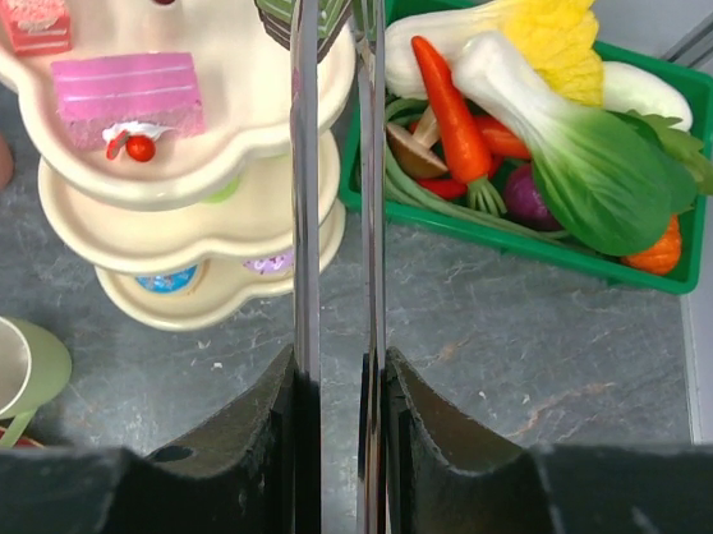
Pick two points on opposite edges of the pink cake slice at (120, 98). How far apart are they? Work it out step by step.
True span ≈ 6.4 cm
Edges: (58, 107), (198, 88)
Span in the image = √((198 − 58)² + (107 − 88)²) = 141 px
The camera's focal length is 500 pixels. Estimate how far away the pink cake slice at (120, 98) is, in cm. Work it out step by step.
Distance = focal length × true span ÷ span in the image = 500 × 6.4 ÷ 141 = 22.7 cm
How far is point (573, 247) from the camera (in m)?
0.500
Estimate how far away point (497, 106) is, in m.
0.426
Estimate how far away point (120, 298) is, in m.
0.472
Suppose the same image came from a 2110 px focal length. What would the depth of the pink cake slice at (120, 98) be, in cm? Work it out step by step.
Distance = focal length × true span ÷ span in the image = 2110 × 6.4 ÷ 141 = 95.8 cm
